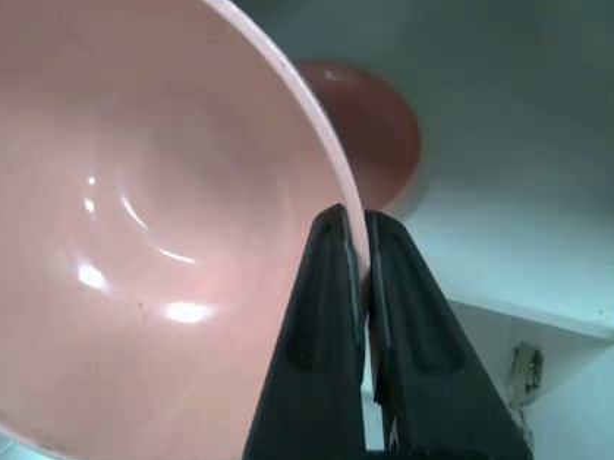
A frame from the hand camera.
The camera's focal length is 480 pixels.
**Checking: how far is the point at 460,132 from my camera right now?
1. 18.7 centimetres
2. 78.5 centimetres
3. 9.1 centimetres
4. 38.3 centimetres**
4

**Checking: how far is the point at 107,301 from my camera right now?
1. 18.4 centimetres
2. 65.1 centimetres
3. 122.3 centimetres
4. 34.7 centimetres**
1

**Checking: how far is the point at 35,403 from my camera right now?
1. 24.9 centimetres
2. 6.8 centimetres
3. 10.5 centimetres
4. 16.2 centimetres**
4

**Checking: how far is the point at 213,347 from my camera right now?
1. 28.9 centimetres
2. 10.2 centimetres
3. 17.2 centimetres
4. 6.1 centimetres**
3

**Checking: how far is the point at 65,216 from my camera right now?
1. 27.8 centimetres
2. 18.1 centimetres**
2

**Checking: how far is the point at 374,189 from my camera right now?
1. 34.1 centimetres
2. 106.3 centimetres
3. 187.7 centimetres
4. 60.2 centimetres**
1

**what depth is the point at 491,177 at
1. 23.9 centimetres
2. 10.8 centimetres
3. 35.5 centimetres
4. 16.1 centimetres**
3

**Roughly how far is the point at 374,189 from the point at 213,347 in the actual scene?
1. 9.4 centimetres
2. 20.0 centimetres
3. 4.4 centimetres
4. 2.1 centimetres**
2

